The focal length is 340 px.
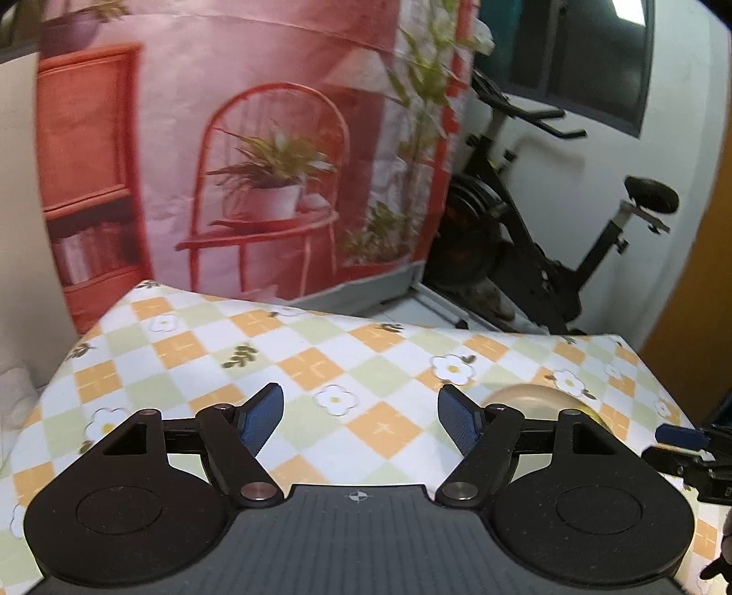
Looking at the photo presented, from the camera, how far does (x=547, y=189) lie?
1255 mm

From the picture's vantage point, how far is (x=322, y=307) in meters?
1.104

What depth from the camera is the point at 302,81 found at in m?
0.647

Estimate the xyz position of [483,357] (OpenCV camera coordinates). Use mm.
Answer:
(171, 65, 443)

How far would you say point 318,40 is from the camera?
603 mm

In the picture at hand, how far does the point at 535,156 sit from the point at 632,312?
0.798m

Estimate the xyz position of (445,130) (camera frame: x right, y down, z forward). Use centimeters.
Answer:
(30.4, -62.4, 105.2)

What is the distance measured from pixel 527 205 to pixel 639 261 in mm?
566

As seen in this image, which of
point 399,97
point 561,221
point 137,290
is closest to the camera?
point 137,290

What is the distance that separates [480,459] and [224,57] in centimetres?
74.7

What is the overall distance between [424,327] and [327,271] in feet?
1.941

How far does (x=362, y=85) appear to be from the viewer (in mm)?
754

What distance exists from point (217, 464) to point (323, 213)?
2.932 feet

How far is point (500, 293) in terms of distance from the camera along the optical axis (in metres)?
1.436

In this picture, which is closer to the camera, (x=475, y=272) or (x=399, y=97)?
(x=399, y=97)

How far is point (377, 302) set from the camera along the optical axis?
4.326 ft

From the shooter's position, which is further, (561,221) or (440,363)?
(561,221)

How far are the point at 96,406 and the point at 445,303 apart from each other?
4.277 ft

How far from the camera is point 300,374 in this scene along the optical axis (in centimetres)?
37.0

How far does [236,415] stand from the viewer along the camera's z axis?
102 mm

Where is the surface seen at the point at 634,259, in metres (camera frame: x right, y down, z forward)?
(1.123, -0.203, 1.045)

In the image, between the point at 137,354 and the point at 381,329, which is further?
the point at 381,329

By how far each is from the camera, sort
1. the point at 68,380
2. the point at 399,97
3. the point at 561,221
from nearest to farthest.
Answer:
the point at 68,380 → the point at 399,97 → the point at 561,221
